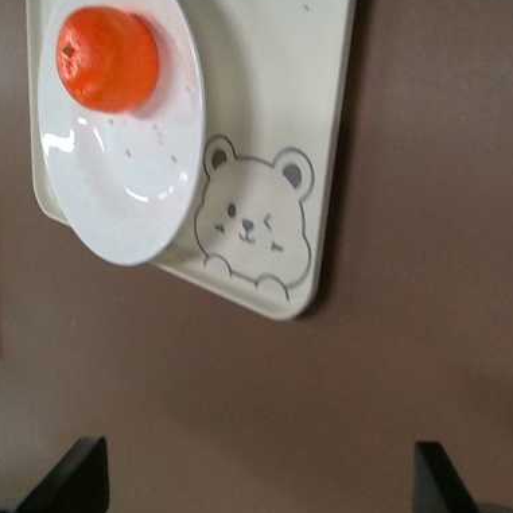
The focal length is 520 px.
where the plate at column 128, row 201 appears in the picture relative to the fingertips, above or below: Above
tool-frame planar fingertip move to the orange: Left: 11.8 centimetres / up: 17.8 centimetres
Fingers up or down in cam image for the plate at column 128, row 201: Up
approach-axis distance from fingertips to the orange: 21.4 centimetres
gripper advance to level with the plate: 30.1 centimetres
